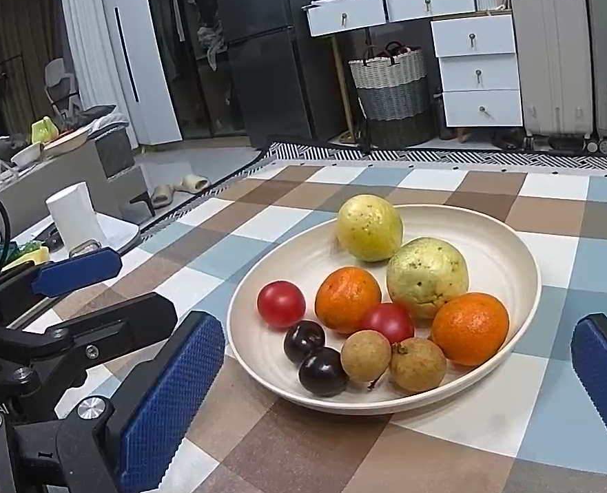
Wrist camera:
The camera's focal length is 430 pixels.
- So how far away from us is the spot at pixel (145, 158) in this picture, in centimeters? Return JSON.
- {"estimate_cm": 336.6}
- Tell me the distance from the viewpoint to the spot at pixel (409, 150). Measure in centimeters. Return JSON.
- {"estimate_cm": 183.1}
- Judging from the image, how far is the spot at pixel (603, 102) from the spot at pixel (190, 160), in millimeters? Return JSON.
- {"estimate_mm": 2469}
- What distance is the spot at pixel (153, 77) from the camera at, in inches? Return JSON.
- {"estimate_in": 115.5}
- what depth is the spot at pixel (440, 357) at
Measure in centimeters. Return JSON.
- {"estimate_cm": 19.2}
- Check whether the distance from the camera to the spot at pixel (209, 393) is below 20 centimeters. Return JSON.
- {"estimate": false}
